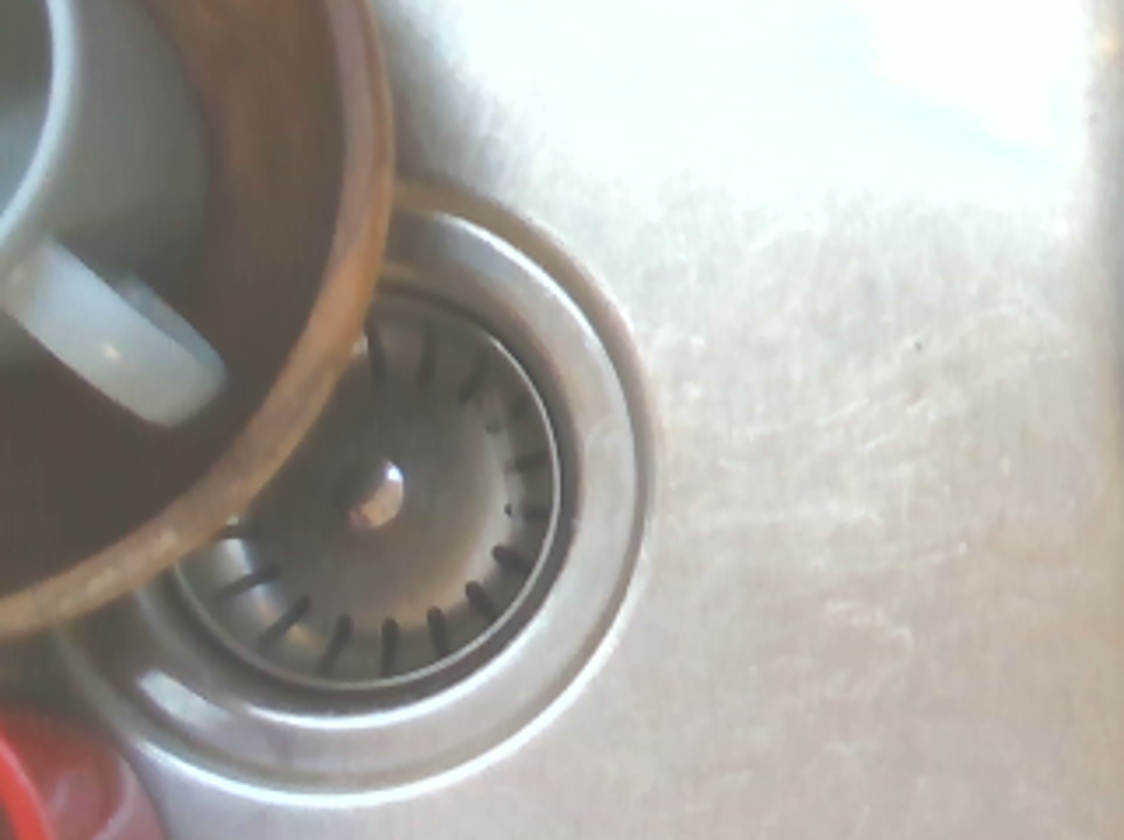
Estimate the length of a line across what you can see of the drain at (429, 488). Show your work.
Actual size ≈ 7.4 cm
Edge pixels: (290, 676), (520, 367)
Size in pixels = √((520 − 290)² + (676 − 367)²) = 385 px
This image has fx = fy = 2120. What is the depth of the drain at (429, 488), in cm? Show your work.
Depth = focal length × actual size / size in pixels = 2120 × 7.4 / 385 = 40.7 cm
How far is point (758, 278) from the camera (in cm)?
41.5
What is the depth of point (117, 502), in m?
0.393
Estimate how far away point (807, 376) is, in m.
0.414
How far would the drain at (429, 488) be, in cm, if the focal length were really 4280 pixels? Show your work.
Depth = focal length × actual size / size in pixels = 4280 × 7.4 / 385 = 82.3 cm
